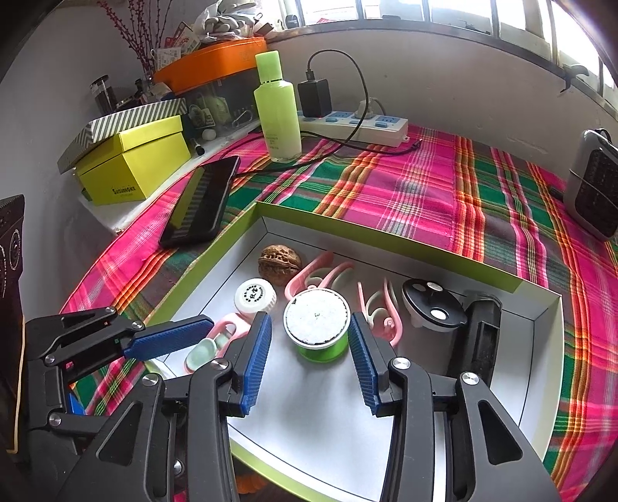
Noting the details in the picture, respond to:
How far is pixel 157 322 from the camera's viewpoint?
130 mm

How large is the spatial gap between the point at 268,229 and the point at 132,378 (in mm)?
177

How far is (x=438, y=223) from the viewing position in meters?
0.188

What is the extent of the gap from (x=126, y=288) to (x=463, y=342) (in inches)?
11.75

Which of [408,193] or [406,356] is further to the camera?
[408,193]

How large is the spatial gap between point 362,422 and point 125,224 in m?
0.397

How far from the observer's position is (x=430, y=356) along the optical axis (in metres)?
0.120

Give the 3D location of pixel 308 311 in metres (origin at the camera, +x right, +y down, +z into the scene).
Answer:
(0.001, 0.027, 0.119)

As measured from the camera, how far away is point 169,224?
23.9 centimetres

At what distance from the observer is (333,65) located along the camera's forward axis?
393mm

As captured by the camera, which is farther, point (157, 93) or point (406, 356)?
point (157, 93)

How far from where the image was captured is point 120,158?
0.268m

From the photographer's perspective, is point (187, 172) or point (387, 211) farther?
point (187, 172)

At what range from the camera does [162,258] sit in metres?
0.217

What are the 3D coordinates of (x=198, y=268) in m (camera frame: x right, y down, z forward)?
(-0.076, 0.007, 0.154)

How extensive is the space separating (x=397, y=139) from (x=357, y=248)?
0.223m

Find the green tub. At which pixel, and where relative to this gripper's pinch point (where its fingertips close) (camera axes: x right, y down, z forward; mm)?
(316, 328), offset (3, -3, -17)

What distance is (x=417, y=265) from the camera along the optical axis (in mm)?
143
